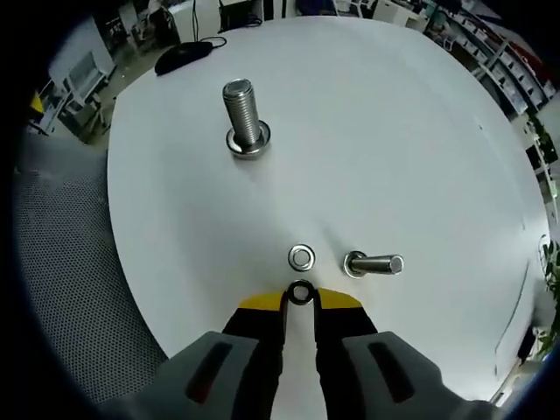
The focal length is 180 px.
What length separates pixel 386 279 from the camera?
4.87 inches

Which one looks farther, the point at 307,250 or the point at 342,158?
the point at 342,158

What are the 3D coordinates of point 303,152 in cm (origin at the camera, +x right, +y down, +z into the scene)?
(1.0, -4.8, 15.1)

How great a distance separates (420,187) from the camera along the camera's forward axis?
0.480 feet

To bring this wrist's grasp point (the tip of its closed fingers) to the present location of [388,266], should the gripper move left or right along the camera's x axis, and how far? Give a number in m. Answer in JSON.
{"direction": "right", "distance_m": 0.032}

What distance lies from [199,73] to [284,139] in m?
0.190

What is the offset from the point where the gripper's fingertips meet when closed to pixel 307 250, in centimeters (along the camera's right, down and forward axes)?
(0.0, -2.6, 0.1)

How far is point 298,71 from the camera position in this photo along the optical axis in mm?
186

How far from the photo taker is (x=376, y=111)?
170 millimetres

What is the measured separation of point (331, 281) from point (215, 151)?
0.470 feet

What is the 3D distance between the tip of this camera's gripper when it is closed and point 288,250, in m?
0.030

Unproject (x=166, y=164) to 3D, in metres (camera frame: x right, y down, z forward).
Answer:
(-0.121, -0.044, 0.146)

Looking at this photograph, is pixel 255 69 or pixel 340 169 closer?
pixel 340 169

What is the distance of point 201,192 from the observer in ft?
0.457

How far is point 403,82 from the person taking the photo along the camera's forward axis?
0.197 m

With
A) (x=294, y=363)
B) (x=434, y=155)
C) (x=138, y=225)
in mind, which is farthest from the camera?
(x=434, y=155)

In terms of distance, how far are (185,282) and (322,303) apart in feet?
0.343

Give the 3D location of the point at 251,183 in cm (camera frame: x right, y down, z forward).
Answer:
(-3.1, -2.1, 14.2)

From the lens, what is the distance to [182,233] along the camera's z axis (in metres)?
0.130

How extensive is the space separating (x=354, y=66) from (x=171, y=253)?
31.6 cm

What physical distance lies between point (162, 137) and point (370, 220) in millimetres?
223

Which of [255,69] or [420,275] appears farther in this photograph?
[255,69]

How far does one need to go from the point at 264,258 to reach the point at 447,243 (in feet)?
0.567

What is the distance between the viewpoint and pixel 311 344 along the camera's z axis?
11.0 centimetres

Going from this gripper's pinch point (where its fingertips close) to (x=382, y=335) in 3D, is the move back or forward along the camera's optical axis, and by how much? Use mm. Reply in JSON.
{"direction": "back", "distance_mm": 73}

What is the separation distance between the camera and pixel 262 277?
4.85 inches

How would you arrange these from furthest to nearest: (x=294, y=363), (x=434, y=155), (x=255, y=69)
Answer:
(x=255, y=69)
(x=434, y=155)
(x=294, y=363)
